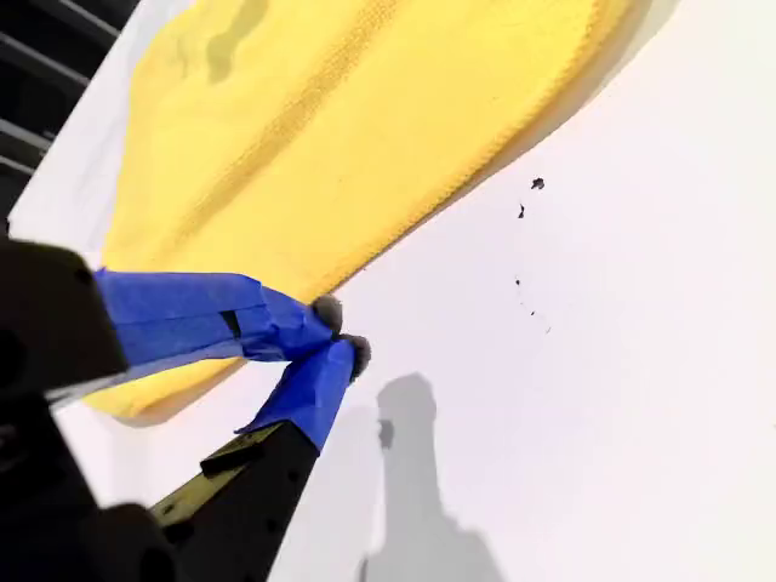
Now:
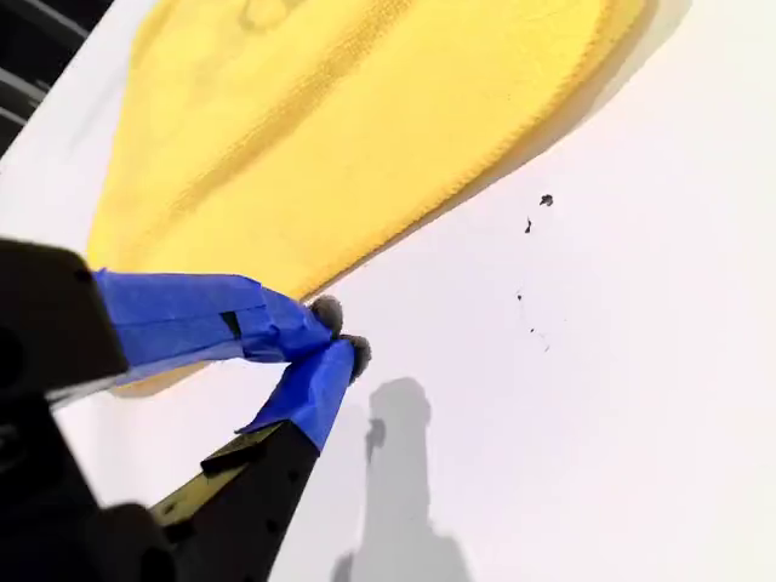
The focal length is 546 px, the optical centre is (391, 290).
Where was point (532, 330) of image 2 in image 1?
[532, 313]
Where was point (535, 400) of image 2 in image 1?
[539, 385]
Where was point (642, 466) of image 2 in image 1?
[651, 440]
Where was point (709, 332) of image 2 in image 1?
[708, 301]
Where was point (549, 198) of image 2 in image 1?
[540, 181]
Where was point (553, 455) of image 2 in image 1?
[561, 438]
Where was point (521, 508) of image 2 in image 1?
[534, 494]
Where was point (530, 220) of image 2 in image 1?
[523, 205]
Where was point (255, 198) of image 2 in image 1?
[254, 215]
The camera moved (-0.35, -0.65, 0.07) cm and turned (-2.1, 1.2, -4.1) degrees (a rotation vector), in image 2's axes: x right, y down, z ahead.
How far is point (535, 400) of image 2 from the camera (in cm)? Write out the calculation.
Match in image 1: (539, 385)
Lens distortion: small
Without the rotation = (539, 385) rotated by (2.1, -1.2, 4.1) degrees = (520, 374)
Shift in y = 374 - 400 = -26 px
Pixels from centre = 374 - 290 = 84 px
Depth = (focal length · move down - pixels from centre · move ahead) / shift = (546 · (-0.65) - 84 · 0.07) / (-26) = (-354.9 - 5.88) / (-26) = -360.78 / (-26) = 13.9 cm
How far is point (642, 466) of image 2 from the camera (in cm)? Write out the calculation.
Match in image 1: (651, 440)
Lens distortion: small
Without the rotation = (651, 440) rotated by (2.1, -1.2, 4.1) degrees = (624, 435)
Shift in y = 435 - 466 = -31 px
Pixels from centre = 435 - 290 = 145 px
Depth = (focal length · move down - pixels from centre · move ahead) / shift = (546 · (-0.65) - 145 · 0.07) / (-31) = (-354.9 - 10.15) / (-31) = -365.05 / (-31) = 11.8 cm
